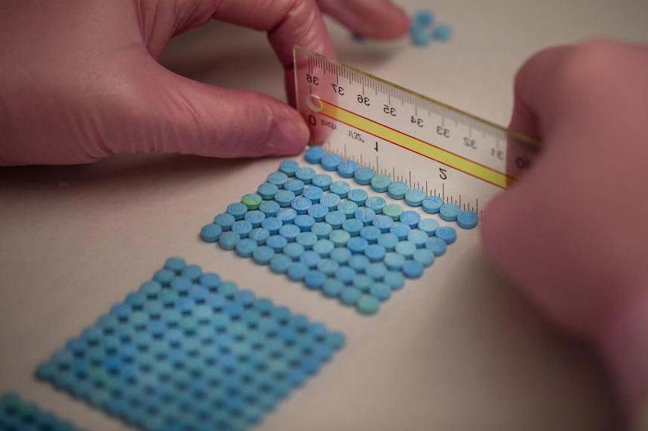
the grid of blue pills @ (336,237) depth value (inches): 15
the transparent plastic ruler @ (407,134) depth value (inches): 16
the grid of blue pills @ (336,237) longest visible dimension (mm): 75
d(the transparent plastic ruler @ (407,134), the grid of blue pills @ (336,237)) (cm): 4
